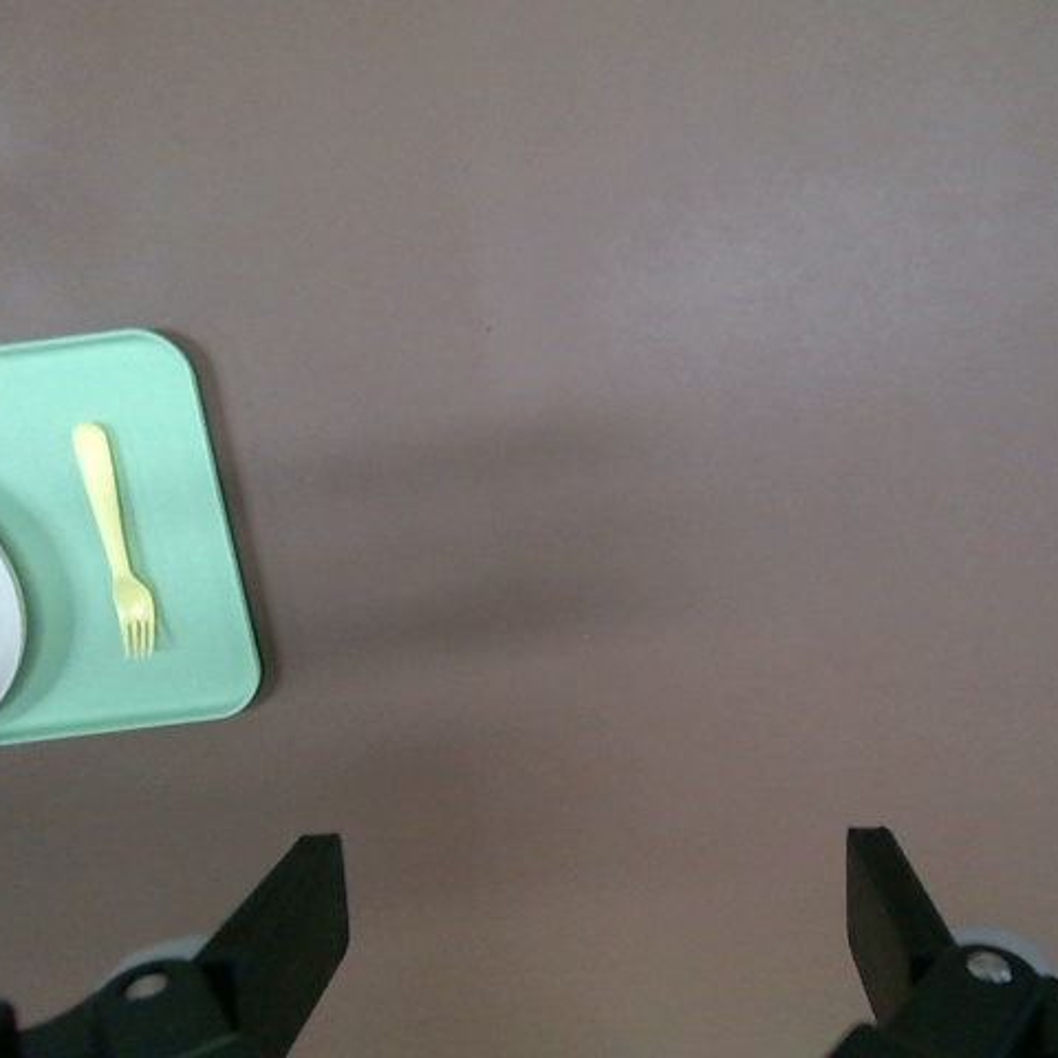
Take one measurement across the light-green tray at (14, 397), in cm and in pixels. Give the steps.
True size ≈ 26.9 cm
Opposite edges: (57, 340), (104, 730)
Size in the image = sqrt((104 - 57)^2 + (730 - 340)^2) = 393 px
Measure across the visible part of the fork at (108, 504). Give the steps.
True size ≈ 16.0 cm
Opposite edges: (89, 424), (146, 655)
Size in the image = sqrt((146 - 89)^2 + (655 - 424)^2) = 238 px
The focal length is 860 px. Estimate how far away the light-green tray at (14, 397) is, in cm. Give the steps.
Depth = focal length * true size / size in the image = 860 * 26.9 / 393 = 58.9 cm
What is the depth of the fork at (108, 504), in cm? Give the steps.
Depth = focal length * true size / size in the image = 860 * 16.0 / 238 = 57.8 cm
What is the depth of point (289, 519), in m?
0.574
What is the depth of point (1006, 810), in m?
0.621
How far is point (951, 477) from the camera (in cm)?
57.2
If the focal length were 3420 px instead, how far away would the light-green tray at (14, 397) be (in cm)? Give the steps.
Depth = focal length * true size / size in the image = 3420 * 26.9 / 393 = 234.1 cm
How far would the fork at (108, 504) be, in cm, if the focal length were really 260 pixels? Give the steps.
Depth = focal length * true size / size in the image = 260 * 16.0 / 238 = 17.5 cm
